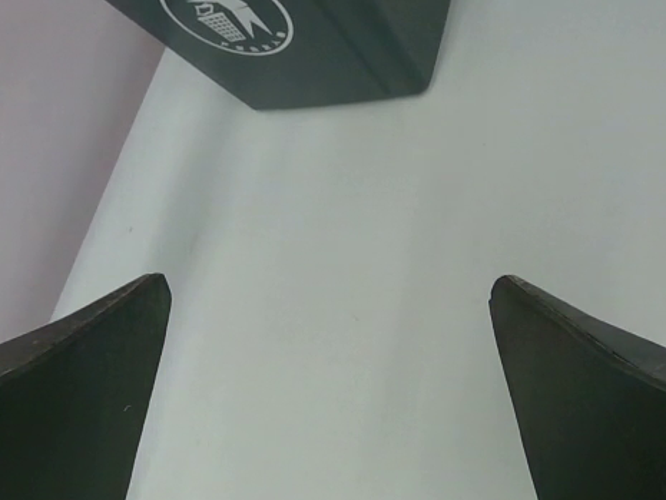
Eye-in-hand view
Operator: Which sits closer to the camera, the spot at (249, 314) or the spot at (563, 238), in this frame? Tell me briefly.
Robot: It's the spot at (563, 238).
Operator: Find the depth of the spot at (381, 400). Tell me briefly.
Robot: Around 50.7 centimetres.
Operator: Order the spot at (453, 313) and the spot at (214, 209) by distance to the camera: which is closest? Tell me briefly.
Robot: The spot at (453, 313), I think.
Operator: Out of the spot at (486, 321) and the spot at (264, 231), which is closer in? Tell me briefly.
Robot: Pretty sure it's the spot at (486, 321).
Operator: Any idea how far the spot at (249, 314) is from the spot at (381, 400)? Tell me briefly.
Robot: It's about 19.0 centimetres.
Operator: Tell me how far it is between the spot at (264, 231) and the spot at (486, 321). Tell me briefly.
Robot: Straight line: 28.8 centimetres.
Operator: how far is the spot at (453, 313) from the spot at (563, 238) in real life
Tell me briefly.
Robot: Estimated: 11.3 centimetres.
